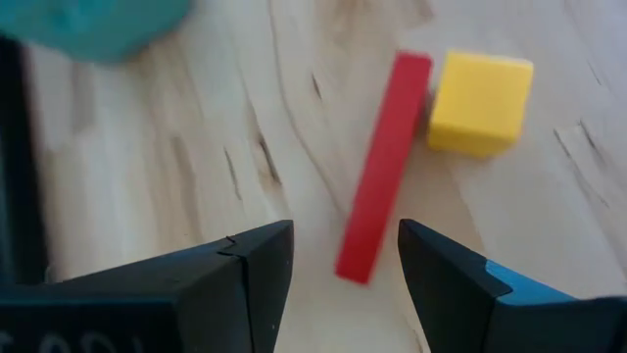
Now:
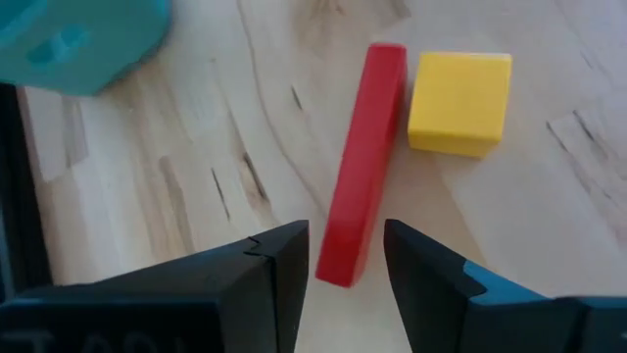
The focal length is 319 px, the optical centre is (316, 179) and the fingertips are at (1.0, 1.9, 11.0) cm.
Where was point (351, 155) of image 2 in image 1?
[376, 153]
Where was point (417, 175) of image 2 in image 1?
[430, 172]
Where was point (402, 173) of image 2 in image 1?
[415, 170]
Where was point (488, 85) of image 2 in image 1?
[510, 89]
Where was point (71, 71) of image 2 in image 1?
[85, 36]
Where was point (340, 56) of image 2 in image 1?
[364, 50]
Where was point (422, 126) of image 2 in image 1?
[445, 123]
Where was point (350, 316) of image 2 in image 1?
[362, 310]
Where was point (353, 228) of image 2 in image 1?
[374, 224]
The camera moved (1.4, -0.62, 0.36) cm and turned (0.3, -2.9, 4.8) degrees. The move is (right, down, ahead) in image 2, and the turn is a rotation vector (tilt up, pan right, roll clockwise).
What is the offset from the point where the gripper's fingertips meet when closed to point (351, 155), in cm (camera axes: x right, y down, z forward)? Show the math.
Match in image 1: (376, 153)
Lens distortion: small
With the camera's turn undone = (376, 153) rotated by (-0.3, 2.9, -4.8) degrees = (390, 149)
Disparity in x = 390 - 351 = 39 px
Pixels from centre = 390 - 316 = 74 px
Depth = (focal length * move right - pixels from centre * move ahead) / disparity = (319 * 1.4 - 74 * 0.36) / 39 = (446.6 - 26.64) / 39 = 419.96 / 39 = 10.8 cm
Right of the camera = (x - centre x) * depth / focal length = (351 - 316) * 10.8 / 319 = 1.2 cm
Down from the camera = (y - centre y) * depth / focal length = (155 - 179) * 10.8 / 319 = -0.8 cm
Offset = (right, down, depth) - fingertips = (1.2, -0.8, 10.8) - (1.0, 1.9, 11.0) = (0.2, -2.7, -0.2) cm
Would closing now pinch that exact spot? no
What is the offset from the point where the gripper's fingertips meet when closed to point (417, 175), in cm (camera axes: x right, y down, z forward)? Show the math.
Match in image 1: (430, 172)
Lens distortion: small
With the camera's turn undone = (430, 172) rotated by (-0.3, 2.9, -4.8) degrees = (448, 163)
Disparity in x = 448 - 417 = 31 px
Pixels from centre = 448 - 316 = 132 px
Depth = (focal length * move right - pixels from centre * move ahead) / disparity = (319 * 1.4 - 132 * 0.36) / 31 = (446.6 - 47.52) / 31 = 399.08 / 31 = 12.9 cm
Right of the camera = (x - centre x) * depth / focal length = (417 - 316) * 12.9 / 319 = 4.1 cm
Down from the camera = (y - centre y) * depth / focal length = (175 - 179) * 12.9 / 319 = -0.2 cm
Offset = (right, down, depth) - fingertips = (4.1, -0.2, 12.9) - (1.0, 1.9, 11.0) = (3.1, -2.1, 1.9) cm
Would closing now pinch that exact spot? no
